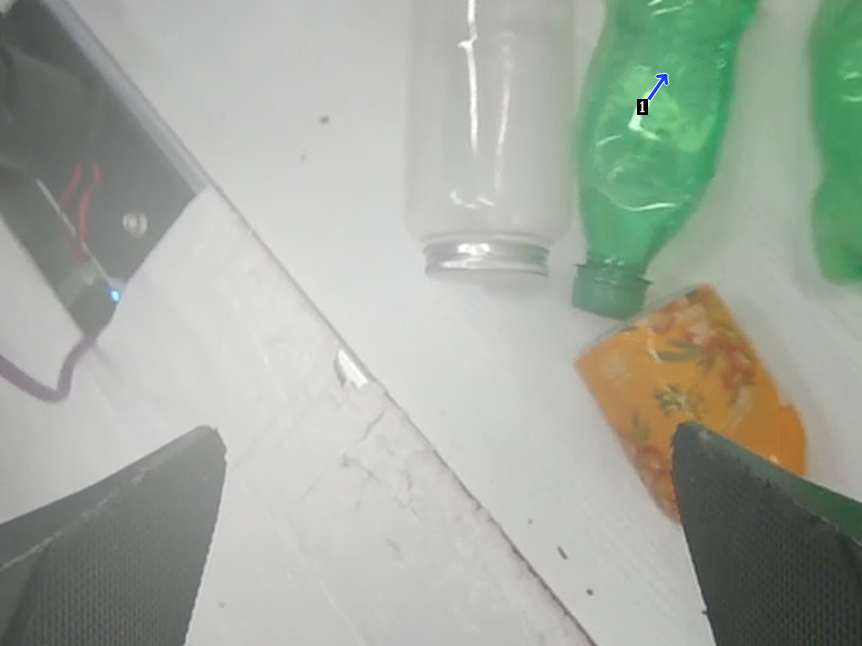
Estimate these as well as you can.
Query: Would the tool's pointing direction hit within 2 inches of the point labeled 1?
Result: nope
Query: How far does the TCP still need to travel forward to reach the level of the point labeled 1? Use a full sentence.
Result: The fingertips would draw even with the point labeled 1 after a forward move of 7.1 inches.
